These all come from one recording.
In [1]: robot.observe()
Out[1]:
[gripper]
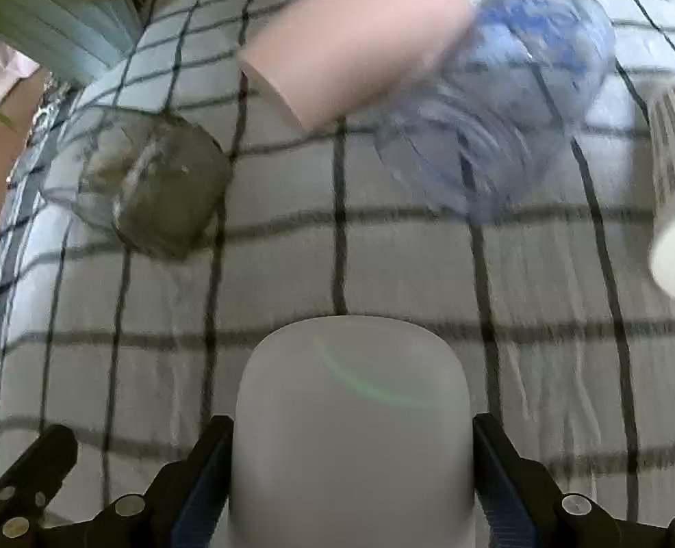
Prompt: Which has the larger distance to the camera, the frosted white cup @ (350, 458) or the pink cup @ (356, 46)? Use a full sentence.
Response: Of the frosted white cup @ (350, 458) and the pink cup @ (356, 46), the one with the larger depth is the pink cup.

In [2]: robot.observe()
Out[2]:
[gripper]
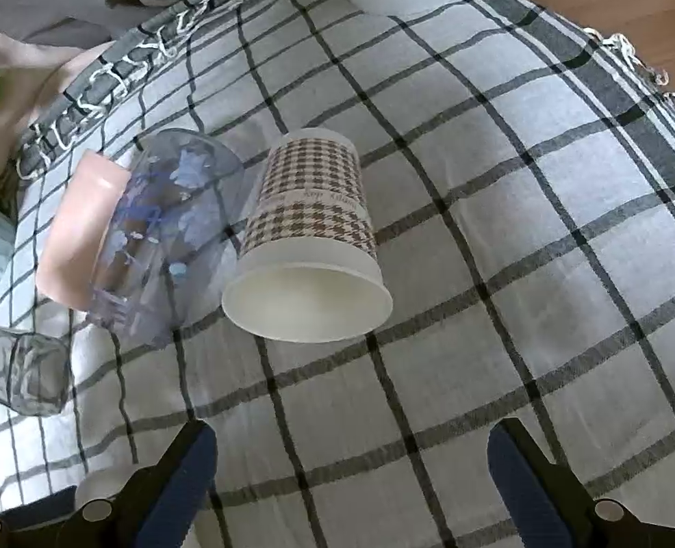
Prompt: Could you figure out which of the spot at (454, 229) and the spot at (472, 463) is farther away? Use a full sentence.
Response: Comparing the spot at (454, 229) with the spot at (472, 463), the object at greater depth is the spot at (454, 229).

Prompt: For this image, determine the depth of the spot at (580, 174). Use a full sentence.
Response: The z-distance from the camera to the spot at (580, 174) is 19.5 centimeters.

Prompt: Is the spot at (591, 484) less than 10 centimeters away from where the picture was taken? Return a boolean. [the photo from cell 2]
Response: false

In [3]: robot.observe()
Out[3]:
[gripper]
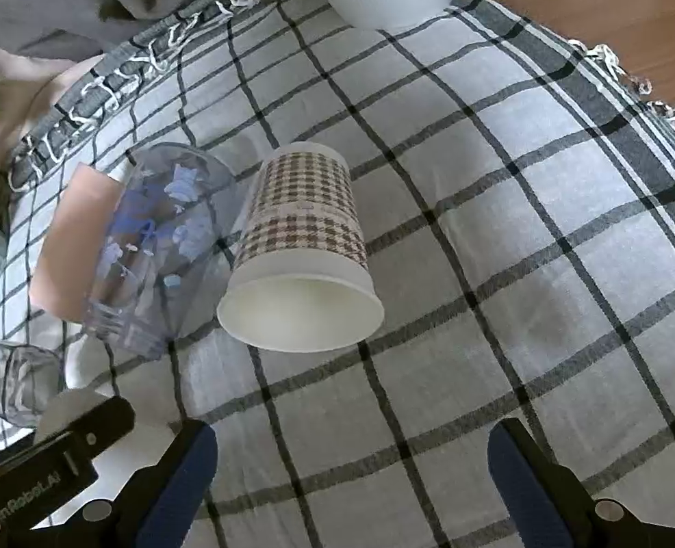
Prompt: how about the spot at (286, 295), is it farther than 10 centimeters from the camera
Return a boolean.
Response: true

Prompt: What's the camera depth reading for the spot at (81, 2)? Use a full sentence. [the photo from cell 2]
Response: The depth of the spot at (81, 2) is 32.0 centimeters.

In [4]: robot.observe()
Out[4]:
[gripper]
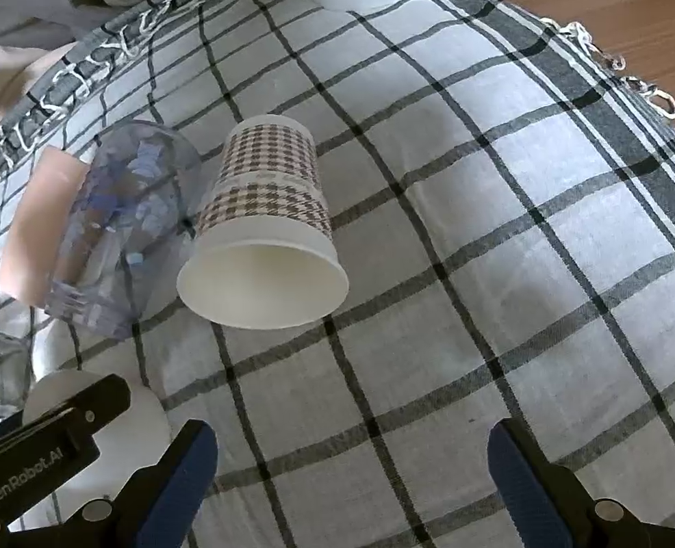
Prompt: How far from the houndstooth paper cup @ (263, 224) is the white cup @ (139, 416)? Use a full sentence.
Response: In the real scene, the white cup @ (139, 416) and the houndstooth paper cup @ (263, 224) are separated by 12.7 centimeters, point to point.

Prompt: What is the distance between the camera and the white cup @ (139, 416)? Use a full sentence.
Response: Measured from the camera, the white cup @ (139, 416) is 19.8 centimeters away.

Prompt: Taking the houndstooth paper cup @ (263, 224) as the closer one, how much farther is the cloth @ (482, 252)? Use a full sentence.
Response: Relative to the houndstooth paper cup @ (263, 224), the cloth @ (482, 252) is further back by 3.6 centimeters.

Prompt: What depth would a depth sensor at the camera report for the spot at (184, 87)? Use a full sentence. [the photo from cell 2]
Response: Relative to the camera, the spot at (184, 87) sits at a depth of 36.9 centimeters.

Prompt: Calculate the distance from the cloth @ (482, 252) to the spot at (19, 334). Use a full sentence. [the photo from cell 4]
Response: A string stretched from the cloth @ (482, 252) to the spot at (19, 334) would measure 36.0 centimeters.

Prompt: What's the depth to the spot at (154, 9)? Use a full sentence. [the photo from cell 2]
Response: Measured from the camera, the spot at (154, 9) is 38.1 centimeters away.

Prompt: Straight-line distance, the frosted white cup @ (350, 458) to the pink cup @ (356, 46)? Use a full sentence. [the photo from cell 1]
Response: The estimated distance from the pink cup @ (356, 46) to the frosted white cup @ (350, 458) is 16.9 centimeters.

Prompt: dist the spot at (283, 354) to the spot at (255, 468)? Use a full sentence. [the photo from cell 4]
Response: The spot at (283, 354) and the spot at (255, 468) are 5.9 centimeters apart.

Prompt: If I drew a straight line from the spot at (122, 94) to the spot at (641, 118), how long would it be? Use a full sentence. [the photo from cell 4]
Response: The distance from the spot at (122, 94) to the spot at (641, 118) is 44.4 centimeters.

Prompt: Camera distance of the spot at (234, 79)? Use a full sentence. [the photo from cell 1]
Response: From the lens, the spot at (234, 79) is about 25.6 centimeters away.

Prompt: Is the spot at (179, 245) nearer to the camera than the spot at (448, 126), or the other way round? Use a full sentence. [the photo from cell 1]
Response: Between the spot at (448, 126) and the spot at (179, 245), the one closer to the camera is the spot at (448, 126).

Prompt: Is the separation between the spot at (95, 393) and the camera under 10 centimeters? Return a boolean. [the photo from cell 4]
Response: false

